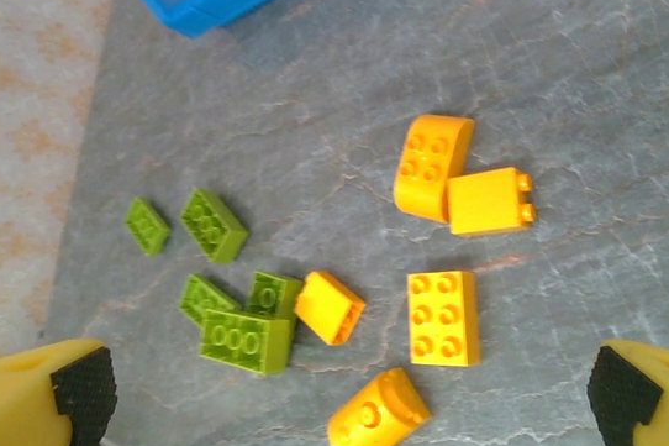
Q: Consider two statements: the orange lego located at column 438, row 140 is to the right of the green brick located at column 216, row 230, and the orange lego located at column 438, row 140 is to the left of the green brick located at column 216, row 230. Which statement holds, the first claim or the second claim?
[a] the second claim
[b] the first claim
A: [b]
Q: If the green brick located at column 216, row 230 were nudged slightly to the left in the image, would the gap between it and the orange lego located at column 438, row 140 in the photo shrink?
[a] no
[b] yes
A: [a]
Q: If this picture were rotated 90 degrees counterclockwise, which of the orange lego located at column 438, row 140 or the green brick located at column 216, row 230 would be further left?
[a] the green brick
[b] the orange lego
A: [b]
